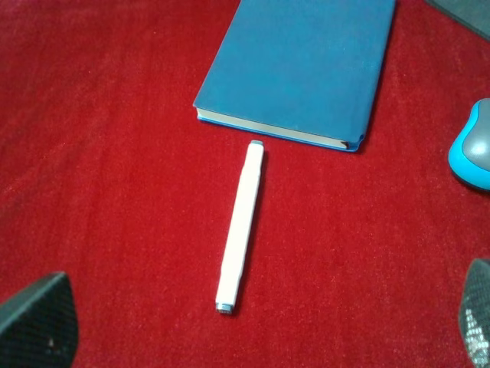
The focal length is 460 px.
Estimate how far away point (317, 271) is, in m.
0.360
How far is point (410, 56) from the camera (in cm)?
46.8
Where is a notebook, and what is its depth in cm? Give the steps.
Pixel: (293, 76)
Endpoints: (220, 44), (378, 77)
Size in pixels = √((378 − 220)² + (77 − 44)²) = 161 px
Actual size ≈ 15.7 cm
Depth = focal length × actual size ÷ size in pixels = 460 × 15.7 ÷ 161 = 44.9 cm
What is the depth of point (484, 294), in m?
0.108
